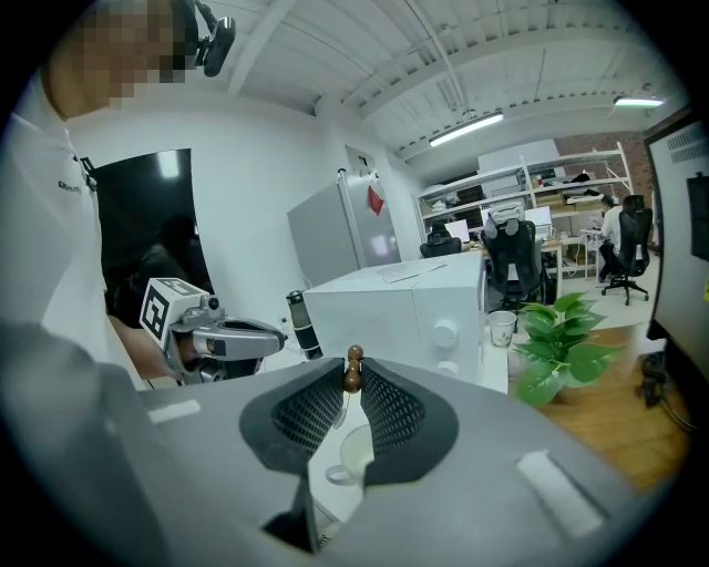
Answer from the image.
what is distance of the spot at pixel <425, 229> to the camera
Roughly 117.5 inches.
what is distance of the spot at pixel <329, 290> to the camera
Roughly 16.8 inches.
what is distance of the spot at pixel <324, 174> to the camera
Roughly 55.1 inches.
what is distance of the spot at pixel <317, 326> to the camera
Roughly 19.9 inches.
